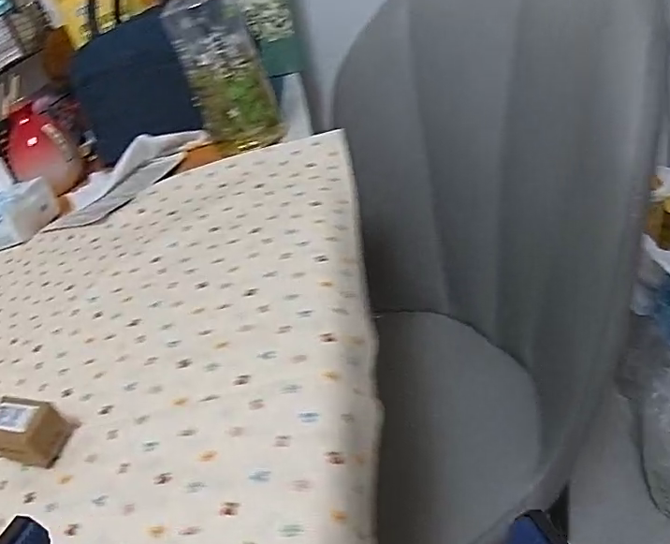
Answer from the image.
- Taking 130 cm as the threshold, is the surface at [653, 503] beyond it from the camera? Reply YES or NO.
- NO
- Taking 80 cm as the threshold, is the surface at [576, 412] beyond it from the camera? Reply YES or NO.
- NO
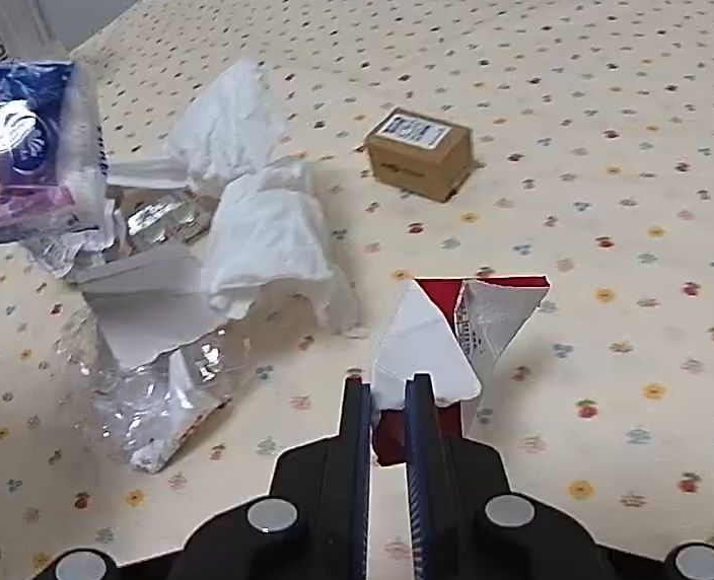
- Taking 12 cm as the threshold, is the surface at [248, 106] beyond it from the camera? Reply YES or NO.
- YES
- Taking 120 cm as the threshold, is the surface at [448, 7] beyond it from the camera? Reply YES or NO.
- NO
